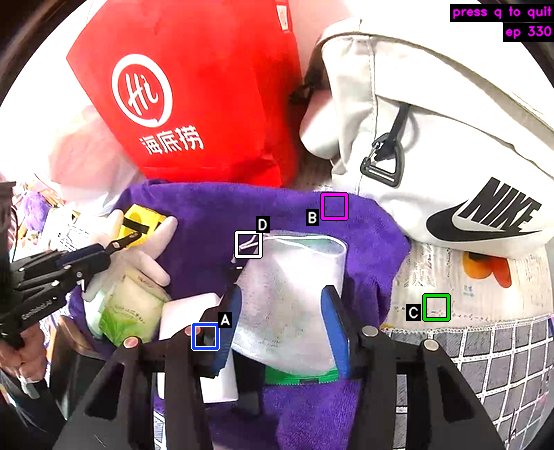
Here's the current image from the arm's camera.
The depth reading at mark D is 7.8 inches.
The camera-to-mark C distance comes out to 5.6 inches.
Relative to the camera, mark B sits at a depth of 6.8 inches.
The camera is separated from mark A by 2.9 inches.
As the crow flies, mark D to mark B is 3.4 inches.
